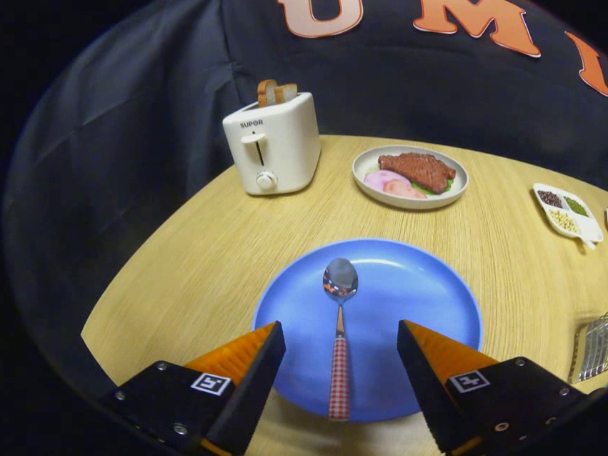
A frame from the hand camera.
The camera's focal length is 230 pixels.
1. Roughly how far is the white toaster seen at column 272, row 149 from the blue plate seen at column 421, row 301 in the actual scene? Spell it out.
Thirty-one centimetres
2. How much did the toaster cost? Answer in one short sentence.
I can't tell the toaster's price from a photo.
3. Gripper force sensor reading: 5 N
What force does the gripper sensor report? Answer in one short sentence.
The gripper force sensor reads 5 N.
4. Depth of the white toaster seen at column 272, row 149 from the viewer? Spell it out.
Thirty-four centimetres
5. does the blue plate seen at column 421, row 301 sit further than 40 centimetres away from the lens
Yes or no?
No
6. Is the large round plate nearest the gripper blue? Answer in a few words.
Yes, it is blue.
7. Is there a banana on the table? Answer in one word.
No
